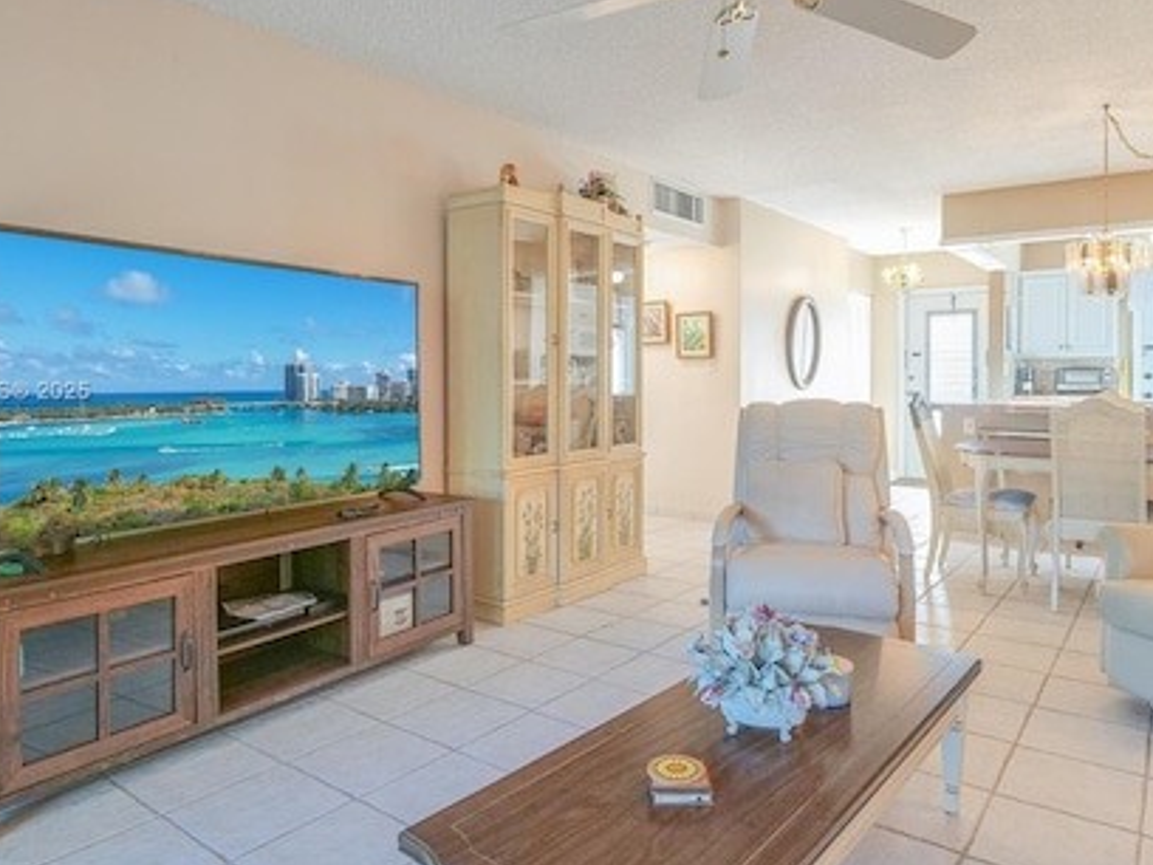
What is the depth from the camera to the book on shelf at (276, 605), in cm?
285.7
